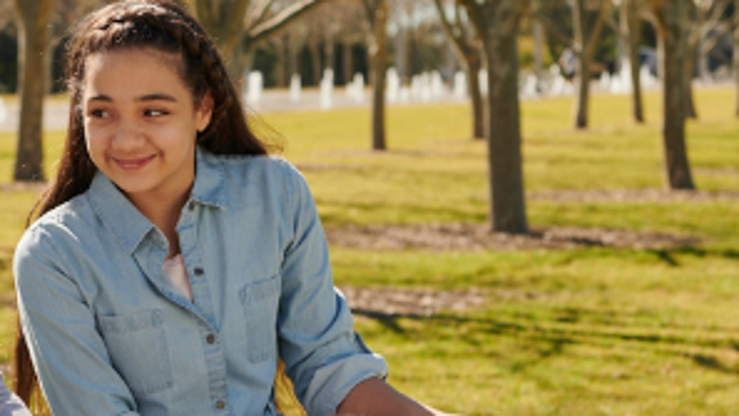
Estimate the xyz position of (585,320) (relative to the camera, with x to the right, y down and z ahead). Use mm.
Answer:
(1475, 764, 11790)

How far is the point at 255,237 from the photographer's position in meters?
4.09

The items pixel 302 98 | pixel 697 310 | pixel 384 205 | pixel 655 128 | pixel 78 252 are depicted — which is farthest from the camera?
pixel 302 98

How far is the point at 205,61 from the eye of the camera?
4.04m

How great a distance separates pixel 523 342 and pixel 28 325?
23.2 ft

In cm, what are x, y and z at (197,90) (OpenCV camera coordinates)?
(-41, -28, 405)

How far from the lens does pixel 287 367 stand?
4.24 meters

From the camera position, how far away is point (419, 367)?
9.64m

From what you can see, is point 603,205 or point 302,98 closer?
point 603,205

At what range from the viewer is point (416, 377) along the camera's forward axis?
932 centimetres

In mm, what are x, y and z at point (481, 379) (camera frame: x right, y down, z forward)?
(606, 936, 9365)

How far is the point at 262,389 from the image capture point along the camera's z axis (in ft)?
13.5

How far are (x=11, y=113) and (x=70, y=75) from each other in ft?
133

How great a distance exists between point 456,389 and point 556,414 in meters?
0.75

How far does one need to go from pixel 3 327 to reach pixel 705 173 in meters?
16.2

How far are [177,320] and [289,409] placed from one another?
606 millimetres

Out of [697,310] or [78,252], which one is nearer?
[78,252]

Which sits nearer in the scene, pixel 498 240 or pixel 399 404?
pixel 399 404

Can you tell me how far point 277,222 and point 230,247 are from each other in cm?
14

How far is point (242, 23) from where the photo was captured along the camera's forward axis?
35.7 ft

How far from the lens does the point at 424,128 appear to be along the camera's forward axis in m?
37.6

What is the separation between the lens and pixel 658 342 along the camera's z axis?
11.0 meters

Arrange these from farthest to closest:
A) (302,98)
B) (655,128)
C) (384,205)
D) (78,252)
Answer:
1. (302,98)
2. (655,128)
3. (384,205)
4. (78,252)
